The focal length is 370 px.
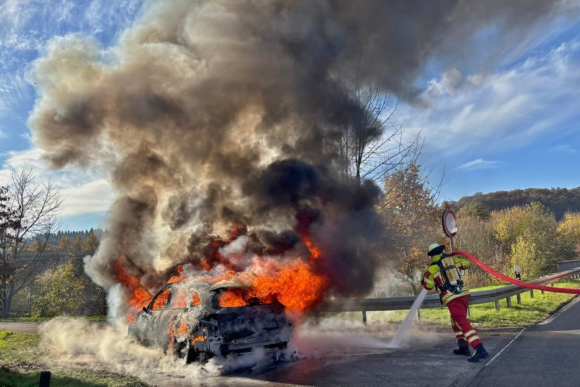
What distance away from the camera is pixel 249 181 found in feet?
36.2

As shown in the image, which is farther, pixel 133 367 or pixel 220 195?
pixel 220 195

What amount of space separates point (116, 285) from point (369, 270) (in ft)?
27.8

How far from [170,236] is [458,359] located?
947cm

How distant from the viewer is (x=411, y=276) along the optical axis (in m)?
17.3

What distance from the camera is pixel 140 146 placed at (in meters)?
12.8

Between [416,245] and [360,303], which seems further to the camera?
[416,245]

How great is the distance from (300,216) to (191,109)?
537cm

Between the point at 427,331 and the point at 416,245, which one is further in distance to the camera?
the point at 416,245

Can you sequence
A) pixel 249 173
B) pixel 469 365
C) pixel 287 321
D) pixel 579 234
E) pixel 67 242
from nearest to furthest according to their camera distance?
pixel 469 365 < pixel 287 321 < pixel 249 173 < pixel 67 242 < pixel 579 234

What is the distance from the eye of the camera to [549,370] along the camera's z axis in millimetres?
5262

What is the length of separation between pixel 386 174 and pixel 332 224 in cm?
366

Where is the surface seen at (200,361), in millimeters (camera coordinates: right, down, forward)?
(-1495, 2792, 6227)

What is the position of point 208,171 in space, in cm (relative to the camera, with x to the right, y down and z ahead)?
(-263, -70, 1201)

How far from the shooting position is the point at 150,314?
804cm

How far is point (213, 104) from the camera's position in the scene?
1218 cm

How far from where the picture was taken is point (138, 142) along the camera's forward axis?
41.9ft

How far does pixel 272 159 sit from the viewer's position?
36.8ft

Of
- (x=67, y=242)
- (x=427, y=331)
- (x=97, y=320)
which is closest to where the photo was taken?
(x=427, y=331)

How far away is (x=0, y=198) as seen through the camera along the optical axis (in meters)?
13.5

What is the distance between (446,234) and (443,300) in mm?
1656

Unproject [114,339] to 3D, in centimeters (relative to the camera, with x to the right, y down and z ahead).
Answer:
(-449, 373, 957)

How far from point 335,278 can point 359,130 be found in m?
4.81
